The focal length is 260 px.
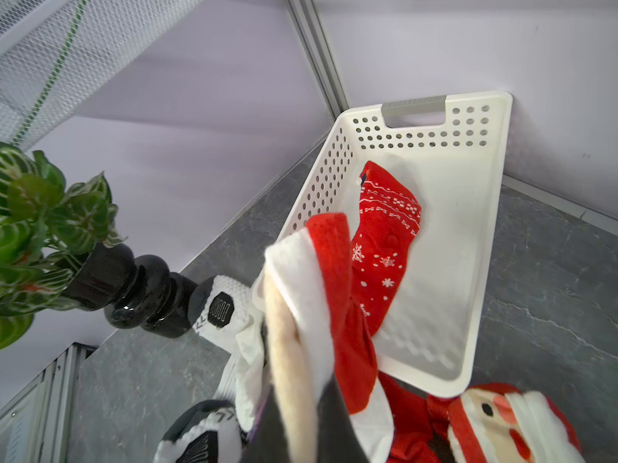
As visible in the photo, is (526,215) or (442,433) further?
(526,215)

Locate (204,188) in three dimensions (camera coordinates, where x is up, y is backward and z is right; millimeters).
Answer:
(80, -496, -205)

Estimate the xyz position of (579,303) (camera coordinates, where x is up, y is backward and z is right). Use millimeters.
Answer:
(-59, -238, 237)

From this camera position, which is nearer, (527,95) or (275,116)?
(527,95)

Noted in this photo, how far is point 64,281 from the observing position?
23.1 cm

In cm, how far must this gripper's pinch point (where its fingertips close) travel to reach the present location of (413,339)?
21.4

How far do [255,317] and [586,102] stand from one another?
369 mm

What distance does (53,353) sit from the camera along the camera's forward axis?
520mm

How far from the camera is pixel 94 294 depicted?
308 millimetres

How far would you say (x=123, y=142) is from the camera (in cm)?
39.6

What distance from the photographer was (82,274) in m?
0.29

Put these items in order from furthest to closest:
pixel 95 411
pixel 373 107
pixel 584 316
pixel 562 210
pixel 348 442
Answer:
pixel 95 411 > pixel 373 107 > pixel 562 210 > pixel 584 316 > pixel 348 442

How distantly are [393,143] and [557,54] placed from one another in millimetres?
182

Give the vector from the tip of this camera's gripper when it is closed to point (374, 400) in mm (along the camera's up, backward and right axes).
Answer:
(-84, -127, 57)

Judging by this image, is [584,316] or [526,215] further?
[526,215]

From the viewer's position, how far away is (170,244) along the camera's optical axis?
51.1 centimetres

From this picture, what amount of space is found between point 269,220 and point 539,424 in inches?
15.25

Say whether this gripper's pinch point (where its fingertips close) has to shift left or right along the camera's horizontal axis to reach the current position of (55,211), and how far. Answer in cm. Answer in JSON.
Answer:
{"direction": "left", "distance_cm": 23.3}

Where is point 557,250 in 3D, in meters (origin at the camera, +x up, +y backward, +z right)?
(-0.017, -0.264, 0.244)

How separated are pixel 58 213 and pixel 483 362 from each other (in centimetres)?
41.2

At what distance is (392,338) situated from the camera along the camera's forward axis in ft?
0.92

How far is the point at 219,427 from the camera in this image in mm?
279

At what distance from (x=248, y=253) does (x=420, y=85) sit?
0.35m

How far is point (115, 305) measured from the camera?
345mm

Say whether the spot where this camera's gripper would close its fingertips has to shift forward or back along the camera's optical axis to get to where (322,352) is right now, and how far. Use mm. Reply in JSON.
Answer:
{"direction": "back", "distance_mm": 20}

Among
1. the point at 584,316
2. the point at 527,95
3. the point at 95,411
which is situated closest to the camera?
the point at 584,316

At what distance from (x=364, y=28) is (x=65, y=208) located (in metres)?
0.42
